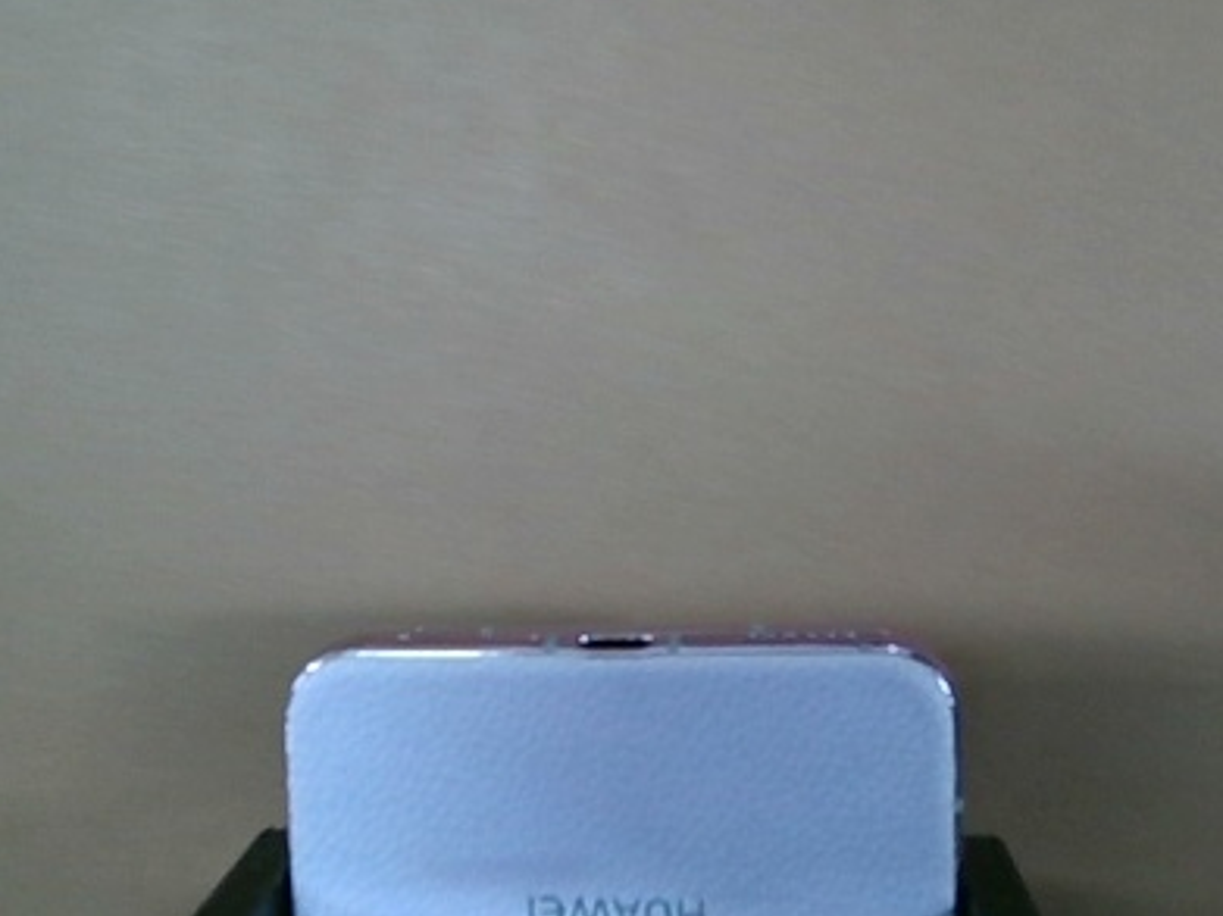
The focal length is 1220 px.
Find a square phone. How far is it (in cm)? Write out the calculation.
Pixel: (624, 886)
Endpoints: (295, 894), (952, 894)
Apparent size = 952 - 295 = 657 px
True size: about 7.1 cm
Distance from the camera = focal length * true size / apparent size = 1220 * 7.1 / 657 = 13.2 cm
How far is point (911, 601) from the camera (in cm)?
19.0
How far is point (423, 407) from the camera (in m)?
0.187
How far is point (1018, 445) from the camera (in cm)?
19.0
